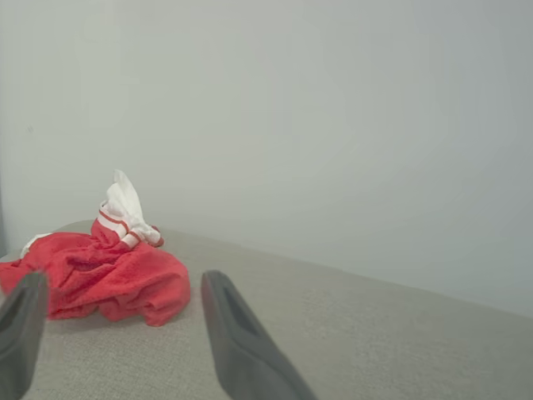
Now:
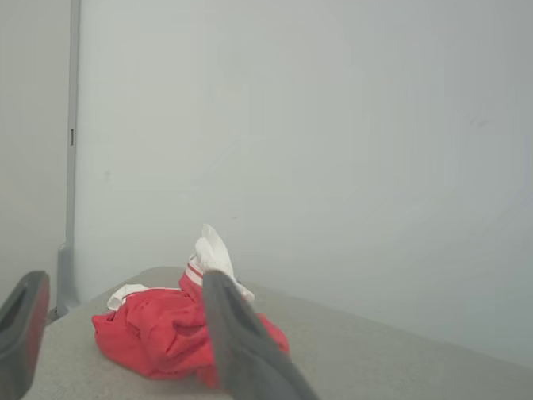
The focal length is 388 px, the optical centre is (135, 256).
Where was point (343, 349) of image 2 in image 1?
[246, 281]
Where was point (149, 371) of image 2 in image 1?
[52, 311]
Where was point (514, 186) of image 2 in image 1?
[408, 124]
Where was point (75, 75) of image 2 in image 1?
out of view
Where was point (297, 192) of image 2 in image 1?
[214, 139]
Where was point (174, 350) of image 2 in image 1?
[69, 285]
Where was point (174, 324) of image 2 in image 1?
[69, 260]
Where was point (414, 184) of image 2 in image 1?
[320, 126]
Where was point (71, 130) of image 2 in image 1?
out of view
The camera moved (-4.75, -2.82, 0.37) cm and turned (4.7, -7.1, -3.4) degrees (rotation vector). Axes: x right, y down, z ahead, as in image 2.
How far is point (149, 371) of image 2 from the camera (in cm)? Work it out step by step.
Same point in image 1: (52, 311)
Lens distortion: small
Corrected for the turn = (52, 311) rotated by (-4.7, 7.1, 3.4) degrees = (96, 339)
Parallax in x = 96 - 149 = -53 px
Pixels from centre = 96 - 135 = -39 px
Depth = (focal length * move right - pixels from centre * move ahead) / parallax = (388 * (-4.75) - (-39) * 0.37) / (-53) = (-1843 - (-14.43)) / (-53) = -1828.57 / (-53) = 34.5 cm
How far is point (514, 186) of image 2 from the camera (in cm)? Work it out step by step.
Same point in image 1: (408, 124)
Lens distortion: too large to triangulate
Estimated depth ~ 52.0 cm
